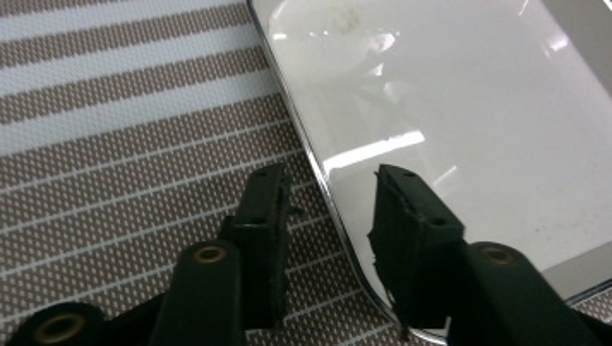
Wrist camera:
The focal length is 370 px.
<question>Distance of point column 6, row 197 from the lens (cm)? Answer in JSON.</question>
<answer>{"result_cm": 10.8}</answer>
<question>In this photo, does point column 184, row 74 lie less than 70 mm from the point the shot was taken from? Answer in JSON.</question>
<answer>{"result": false}</answer>
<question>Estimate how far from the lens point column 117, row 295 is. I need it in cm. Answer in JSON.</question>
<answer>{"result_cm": 10.3}</answer>
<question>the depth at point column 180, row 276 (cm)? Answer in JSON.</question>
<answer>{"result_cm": 6.3}</answer>
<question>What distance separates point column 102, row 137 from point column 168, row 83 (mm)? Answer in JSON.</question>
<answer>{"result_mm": 30}</answer>
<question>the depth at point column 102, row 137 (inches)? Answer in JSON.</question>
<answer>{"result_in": 4.8}</answer>
